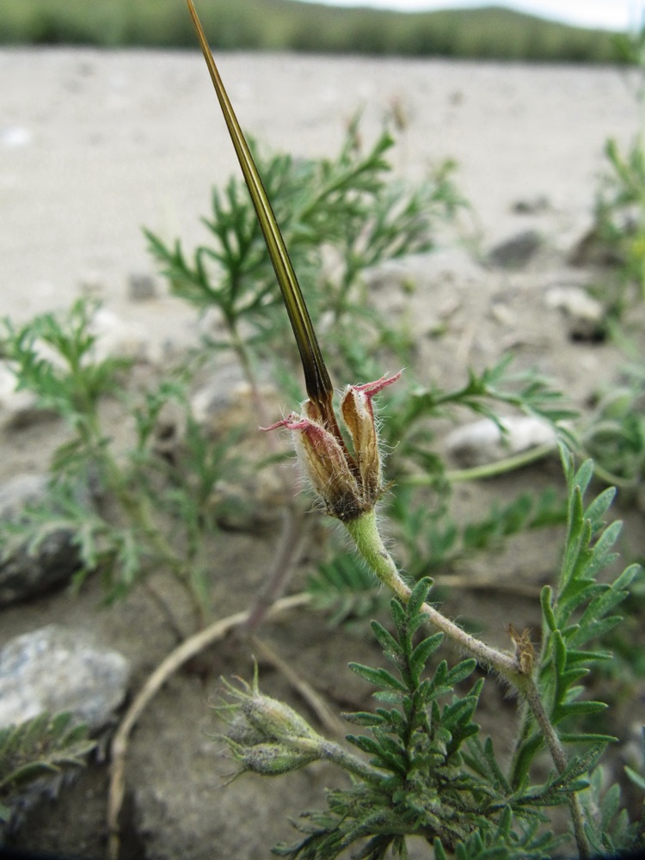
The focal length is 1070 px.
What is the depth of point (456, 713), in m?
0.099
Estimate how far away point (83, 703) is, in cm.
14.0
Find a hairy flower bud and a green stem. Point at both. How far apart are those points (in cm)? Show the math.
Hairy flower bud: pixel (333, 455), depth: about 9.2 cm
Green stem: pixel (403, 592), depth: about 9.9 cm
Offset across the image: about 1.4 cm
Depth offset = 9.9 - 9.2 = 0.7 cm
Straight-line distance = sqrt(offset across the image^2 + depth offset^2) = sqrt(1.4^2 + 0.7^2) = 1.6 cm
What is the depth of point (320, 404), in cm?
9.0
